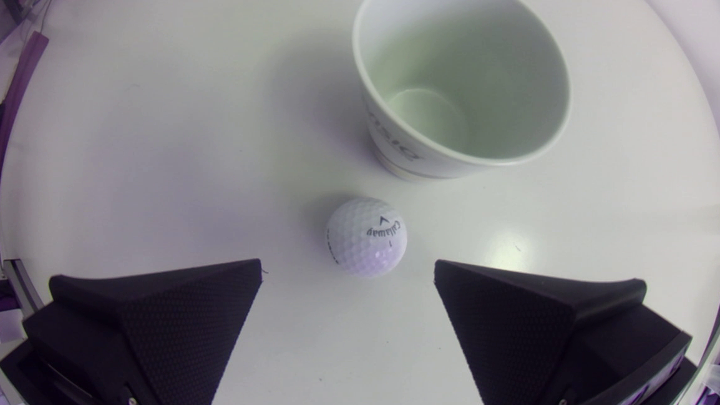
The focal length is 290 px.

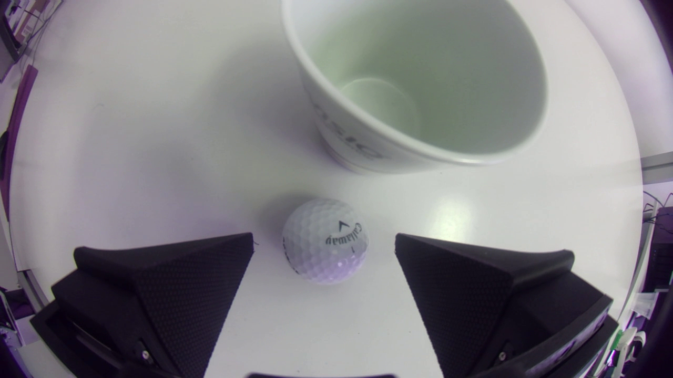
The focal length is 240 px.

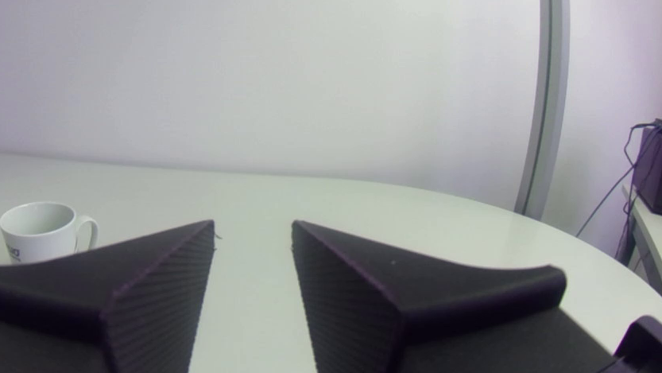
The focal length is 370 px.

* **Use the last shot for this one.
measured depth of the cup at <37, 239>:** 23 centimetres
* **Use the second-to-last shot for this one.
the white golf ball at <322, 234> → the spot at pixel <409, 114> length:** 10 centimetres
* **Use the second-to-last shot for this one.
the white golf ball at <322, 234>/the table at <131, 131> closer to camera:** the white golf ball
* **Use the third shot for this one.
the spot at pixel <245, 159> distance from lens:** 79 centimetres
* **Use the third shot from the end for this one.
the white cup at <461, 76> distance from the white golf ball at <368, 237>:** 10 centimetres
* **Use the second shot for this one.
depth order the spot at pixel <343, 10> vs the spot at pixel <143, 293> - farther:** the spot at pixel <343, 10>
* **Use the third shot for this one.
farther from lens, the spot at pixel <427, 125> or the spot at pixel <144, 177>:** the spot at pixel <427, 125>
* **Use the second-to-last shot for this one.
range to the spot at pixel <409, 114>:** 14 centimetres
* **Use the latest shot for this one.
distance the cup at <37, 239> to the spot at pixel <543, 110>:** 80 centimetres
